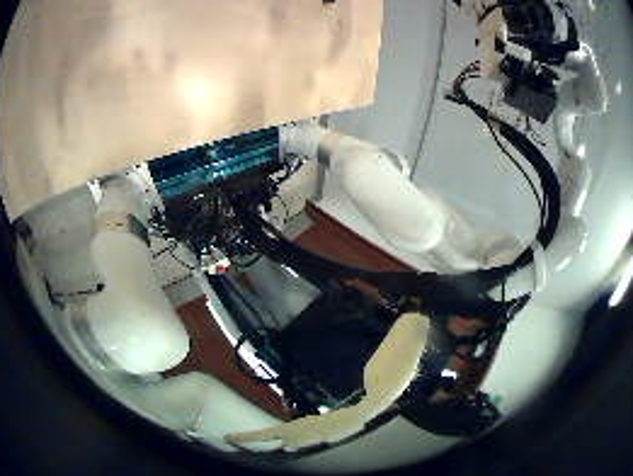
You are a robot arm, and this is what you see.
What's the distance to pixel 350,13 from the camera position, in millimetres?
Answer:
223 millimetres
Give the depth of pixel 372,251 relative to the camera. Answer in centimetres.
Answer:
165.5 centimetres
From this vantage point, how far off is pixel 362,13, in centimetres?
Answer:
23.9 centimetres
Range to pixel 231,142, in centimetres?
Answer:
35.8 centimetres
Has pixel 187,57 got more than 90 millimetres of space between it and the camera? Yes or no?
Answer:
yes
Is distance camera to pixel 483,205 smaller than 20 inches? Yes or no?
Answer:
no
